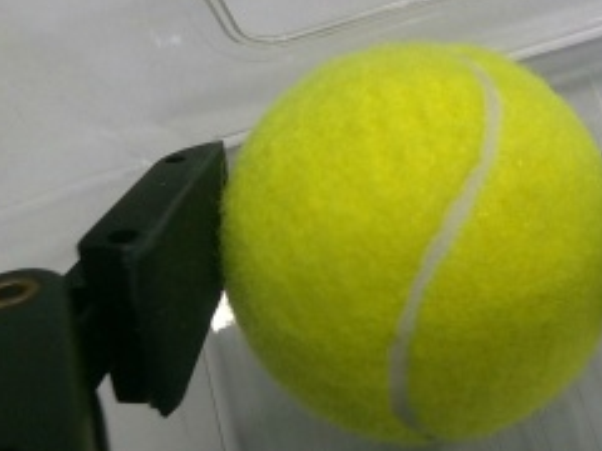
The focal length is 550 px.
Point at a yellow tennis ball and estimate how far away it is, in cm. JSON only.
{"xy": [425, 254], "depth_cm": 7.7}
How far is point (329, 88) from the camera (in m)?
0.089
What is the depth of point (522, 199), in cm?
8.0
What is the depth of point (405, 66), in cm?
8.8
